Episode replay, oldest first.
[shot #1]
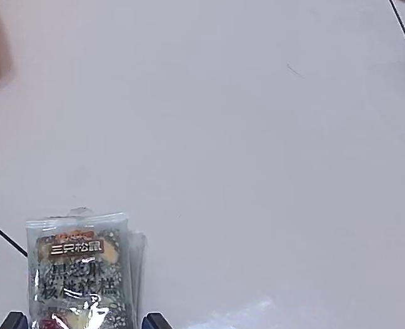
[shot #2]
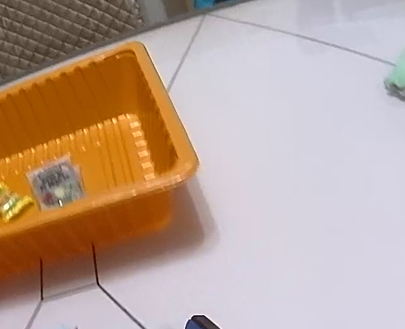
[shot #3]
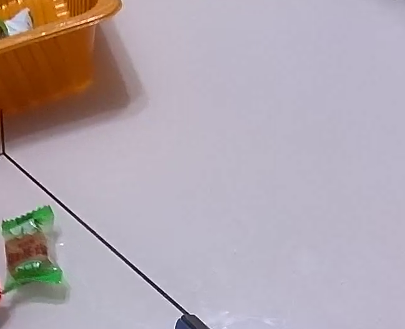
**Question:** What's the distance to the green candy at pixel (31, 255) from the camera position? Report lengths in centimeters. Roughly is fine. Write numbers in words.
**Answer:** Twenty centimetres

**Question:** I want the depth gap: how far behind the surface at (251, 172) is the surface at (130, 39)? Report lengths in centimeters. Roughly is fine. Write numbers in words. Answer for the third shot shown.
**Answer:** Nine centimetres

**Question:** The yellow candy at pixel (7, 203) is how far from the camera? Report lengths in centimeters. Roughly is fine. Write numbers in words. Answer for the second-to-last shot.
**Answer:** Thirty-nine centimetres

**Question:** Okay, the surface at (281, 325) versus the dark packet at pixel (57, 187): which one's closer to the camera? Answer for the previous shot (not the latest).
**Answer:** The surface at (281, 325)

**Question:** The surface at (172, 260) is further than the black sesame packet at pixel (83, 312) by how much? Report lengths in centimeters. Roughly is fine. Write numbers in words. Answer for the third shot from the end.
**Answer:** Six centimetres

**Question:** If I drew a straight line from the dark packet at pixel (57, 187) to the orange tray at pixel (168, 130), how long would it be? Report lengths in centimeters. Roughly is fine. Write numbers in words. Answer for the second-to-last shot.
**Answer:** Eleven centimetres

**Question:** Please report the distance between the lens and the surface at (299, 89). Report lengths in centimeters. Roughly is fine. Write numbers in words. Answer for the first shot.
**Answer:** Twenty-seven centimetres

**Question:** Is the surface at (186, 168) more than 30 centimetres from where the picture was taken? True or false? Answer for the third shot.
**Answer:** False

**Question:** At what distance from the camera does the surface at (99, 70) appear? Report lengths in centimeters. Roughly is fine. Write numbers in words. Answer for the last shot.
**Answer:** Thirty-two centimetres

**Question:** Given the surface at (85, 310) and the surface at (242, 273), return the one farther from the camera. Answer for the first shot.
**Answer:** The surface at (242, 273)

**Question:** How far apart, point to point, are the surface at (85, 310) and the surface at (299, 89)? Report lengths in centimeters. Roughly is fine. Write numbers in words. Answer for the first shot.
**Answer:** Eighteen centimetres

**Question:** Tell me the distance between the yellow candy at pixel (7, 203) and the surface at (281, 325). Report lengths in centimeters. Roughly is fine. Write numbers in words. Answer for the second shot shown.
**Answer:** Twenty-six centimetres

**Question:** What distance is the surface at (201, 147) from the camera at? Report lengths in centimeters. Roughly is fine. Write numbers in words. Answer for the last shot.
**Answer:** Twenty-six centimetres

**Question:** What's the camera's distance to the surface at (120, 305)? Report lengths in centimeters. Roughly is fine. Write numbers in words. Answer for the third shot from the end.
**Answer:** Fourteen centimetres

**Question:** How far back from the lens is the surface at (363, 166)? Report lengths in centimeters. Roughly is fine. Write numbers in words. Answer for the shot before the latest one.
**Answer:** Thirty-seven centimetres

